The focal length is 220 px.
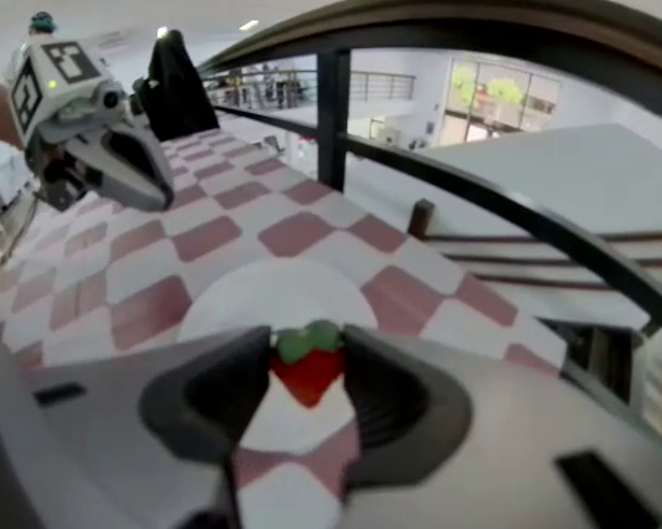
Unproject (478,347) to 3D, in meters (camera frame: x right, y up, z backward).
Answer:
(0.122, -0.072, -0.170)

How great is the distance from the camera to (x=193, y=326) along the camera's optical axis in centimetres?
16.7

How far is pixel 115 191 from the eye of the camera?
127 mm

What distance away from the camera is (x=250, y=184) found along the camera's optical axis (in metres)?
0.345

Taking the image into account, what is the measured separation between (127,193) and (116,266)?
137 millimetres

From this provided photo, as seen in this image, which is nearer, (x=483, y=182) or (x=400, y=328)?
(x=400, y=328)

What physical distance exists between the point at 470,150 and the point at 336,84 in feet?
5.361

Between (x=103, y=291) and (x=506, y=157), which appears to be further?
(x=506, y=157)

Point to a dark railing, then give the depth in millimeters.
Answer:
(442, 171), 268 millimeters

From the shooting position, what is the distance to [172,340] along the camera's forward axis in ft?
0.533

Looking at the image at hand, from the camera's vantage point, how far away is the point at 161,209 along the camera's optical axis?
154 mm

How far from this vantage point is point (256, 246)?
24.5 centimetres

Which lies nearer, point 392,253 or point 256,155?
point 392,253

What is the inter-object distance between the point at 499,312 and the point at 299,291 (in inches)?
7.47

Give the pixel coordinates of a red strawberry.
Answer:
(311,369)

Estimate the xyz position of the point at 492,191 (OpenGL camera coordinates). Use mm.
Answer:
(200, 81, -236)

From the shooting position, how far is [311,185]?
0.342 meters

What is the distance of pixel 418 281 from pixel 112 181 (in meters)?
0.289

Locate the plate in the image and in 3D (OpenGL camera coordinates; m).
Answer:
[255,297], at (-0.068, -0.031, -0.195)

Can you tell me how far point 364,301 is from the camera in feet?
0.630
